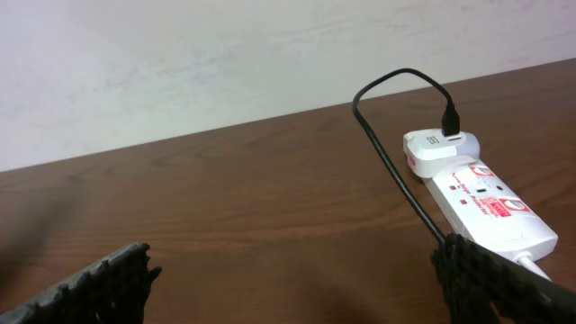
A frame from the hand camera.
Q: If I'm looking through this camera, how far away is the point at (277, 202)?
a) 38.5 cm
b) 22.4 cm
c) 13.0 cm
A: a)
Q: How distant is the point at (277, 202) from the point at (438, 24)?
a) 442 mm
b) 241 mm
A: a)
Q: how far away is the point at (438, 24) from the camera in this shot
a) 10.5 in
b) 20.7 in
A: b)
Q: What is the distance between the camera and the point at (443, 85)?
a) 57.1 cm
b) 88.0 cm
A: a)
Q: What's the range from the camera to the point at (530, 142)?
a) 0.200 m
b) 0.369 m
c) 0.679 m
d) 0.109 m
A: b)
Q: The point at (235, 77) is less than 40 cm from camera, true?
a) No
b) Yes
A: a)
